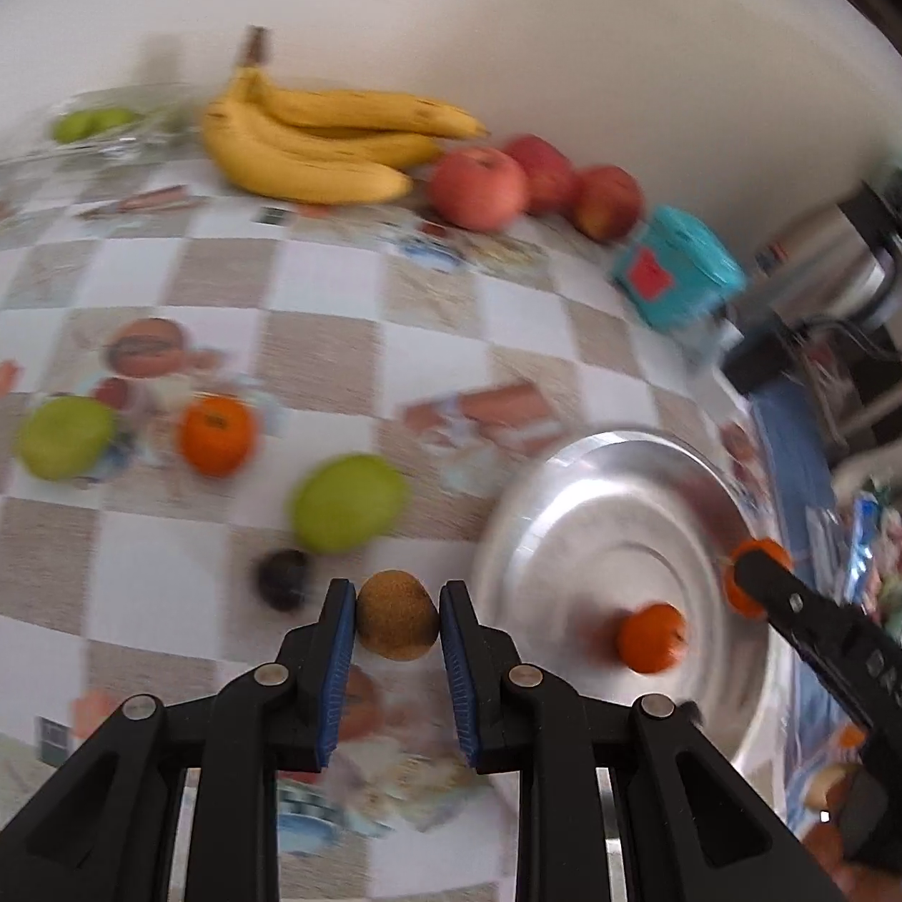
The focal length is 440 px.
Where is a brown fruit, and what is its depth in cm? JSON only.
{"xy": [398, 620], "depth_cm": 11.1}
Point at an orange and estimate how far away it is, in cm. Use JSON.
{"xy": [652, 635], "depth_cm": 18.2}
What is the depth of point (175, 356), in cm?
21.2
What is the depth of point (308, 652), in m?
0.083
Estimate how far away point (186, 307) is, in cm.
22.2
